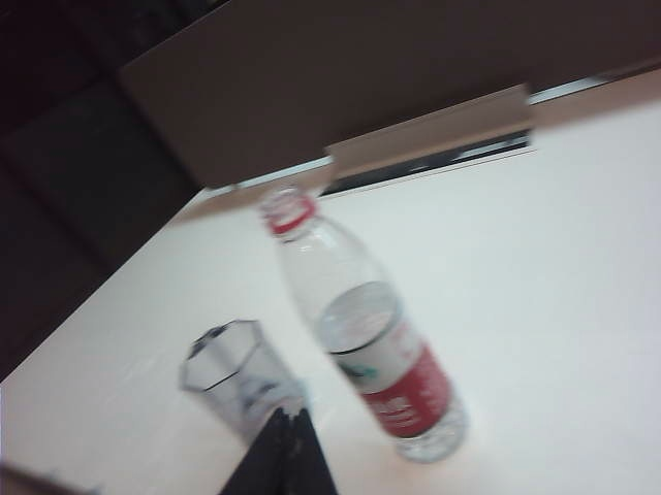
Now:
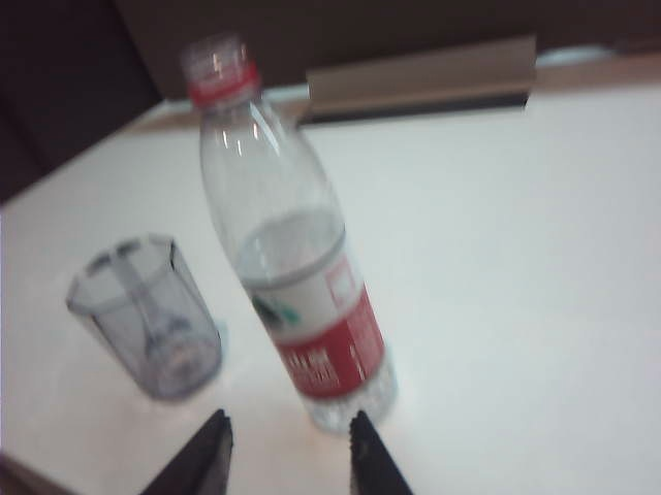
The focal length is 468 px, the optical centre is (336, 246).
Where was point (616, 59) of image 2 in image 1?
[608, 82]
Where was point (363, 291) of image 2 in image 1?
[423, 343]
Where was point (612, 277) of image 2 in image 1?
[637, 293]
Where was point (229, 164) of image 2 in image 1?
[305, 266]
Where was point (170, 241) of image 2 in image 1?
[251, 322]
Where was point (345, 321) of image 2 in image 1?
[414, 369]
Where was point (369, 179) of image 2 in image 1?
[403, 232]
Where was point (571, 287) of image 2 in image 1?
[601, 307]
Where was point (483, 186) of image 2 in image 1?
[507, 223]
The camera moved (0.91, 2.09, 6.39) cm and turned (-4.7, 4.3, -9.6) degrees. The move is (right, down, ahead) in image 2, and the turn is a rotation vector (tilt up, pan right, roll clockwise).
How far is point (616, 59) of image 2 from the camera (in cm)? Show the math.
Same point in image 1: (608, 82)
Lens distortion: small
Without the rotation = (608, 82) rotated by (4.7, -4.3, 9.6) degrees = (596, 91)
Parallax in y = 91 − 59 = 32 px
Pixels from centre = 91 − 246 = -155 px
Depth = (focal length × move down − pixels from centre × move ahead) ÷ parallax = (468 × 2.09 − (-155) × 6.39) ÷ 32 = (978.12 − (-990.45)) ÷ 32 = 1968.57 ÷ 32 = 61.5 cm
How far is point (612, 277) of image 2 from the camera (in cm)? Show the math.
Same point in image 1: (637, 293)
Lens distortion: small
Without the rotation = (637, 293) rotated by (4.7, -4.3, 9.6) degrees = (579, 298)
Parallax in x = 579 − 612 = -33 px
Pixels from centre = 579 − 336 = 243 px
Depth = (focal length × move right − pixels from centre × move ahead) ÷ parallax = (468 × 0.91 − 243 × 6.39) ÷ (-33) = (425.88 − 1552.77) ÷ (-33) = -1126.89 ÷ (-33) = 34.1 cm
